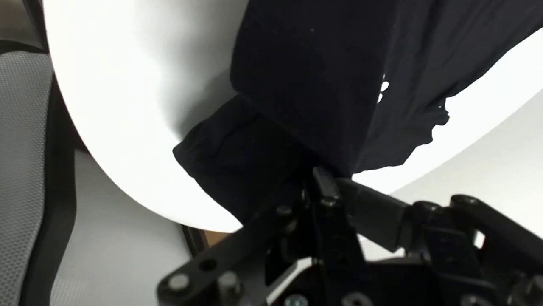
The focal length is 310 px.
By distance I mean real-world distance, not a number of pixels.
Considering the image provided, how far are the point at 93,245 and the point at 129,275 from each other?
2.92 inches

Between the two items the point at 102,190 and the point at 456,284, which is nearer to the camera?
the point at 456,284

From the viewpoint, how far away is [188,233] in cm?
64.3

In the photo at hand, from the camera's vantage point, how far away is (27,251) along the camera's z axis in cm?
32.1

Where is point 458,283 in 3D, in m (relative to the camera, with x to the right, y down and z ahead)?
(0.046, 0.032, 0.078)

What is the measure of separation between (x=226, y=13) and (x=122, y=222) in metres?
0.382

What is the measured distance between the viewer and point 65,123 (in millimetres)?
444

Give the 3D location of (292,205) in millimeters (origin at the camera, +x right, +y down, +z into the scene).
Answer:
(8, 21, 125)

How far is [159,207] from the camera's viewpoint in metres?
0.482

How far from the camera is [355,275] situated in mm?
81

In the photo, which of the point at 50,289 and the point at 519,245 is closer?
the point at 519,245

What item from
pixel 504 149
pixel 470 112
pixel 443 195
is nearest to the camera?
pixel 470 112

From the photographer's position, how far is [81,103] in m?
0.301

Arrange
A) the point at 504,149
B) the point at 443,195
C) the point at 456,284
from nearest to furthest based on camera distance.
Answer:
the point at 456,284
the point at 504,149
the point at 443,195

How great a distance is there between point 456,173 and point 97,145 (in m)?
1.041

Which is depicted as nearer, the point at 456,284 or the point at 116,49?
the point at 456,284

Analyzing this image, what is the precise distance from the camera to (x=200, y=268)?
0.091 meters

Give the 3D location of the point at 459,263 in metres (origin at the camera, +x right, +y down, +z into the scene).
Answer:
(0.051, 0.030, 0.085)

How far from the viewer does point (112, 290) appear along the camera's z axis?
433mm

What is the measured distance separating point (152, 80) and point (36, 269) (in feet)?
0.739

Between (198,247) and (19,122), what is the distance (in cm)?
37.6

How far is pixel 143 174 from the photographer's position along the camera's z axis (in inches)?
16.24

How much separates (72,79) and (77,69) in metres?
0.012
